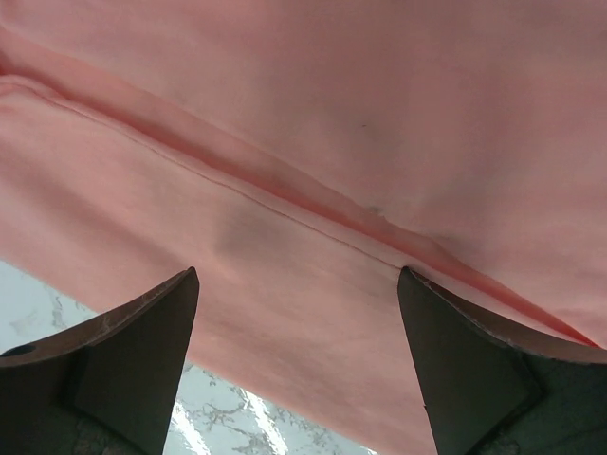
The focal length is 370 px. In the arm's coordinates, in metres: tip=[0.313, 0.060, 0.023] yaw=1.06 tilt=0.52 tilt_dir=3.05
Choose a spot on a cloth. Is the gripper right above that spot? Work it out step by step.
Cloth: at (298, 151)
Going straight down, the gripper lands at: (304, 264)
Offset right in the picture ≈ -0.002 m
Offset up in the picture ≈ 0.049 m
Picture right, in the arm's axes = (cos(yaw), sin(yaw)) = (cos(1.06), sin(1.06)) = (0.489, 0.872)
Picture up, in the arm's axes = (-sin(yaw), cos(yaw)) = (-0.872, 0.489)
Move = offset right × picture right + offset up × picture up = -0.002 × (0.489, 0.872) + 0.049 × (-0.872, 0.489) = (-0.044, 0.022) m
New position = tip + move = (0.313, 0.060) + (-0.044, 0.022) = (0.269, 0.082) m
Length of the move = √((-0.044)² + 0.022²) = 0.049 m
Lined up (within 0.02 m)? 0.049 ≥ 0.02, so no
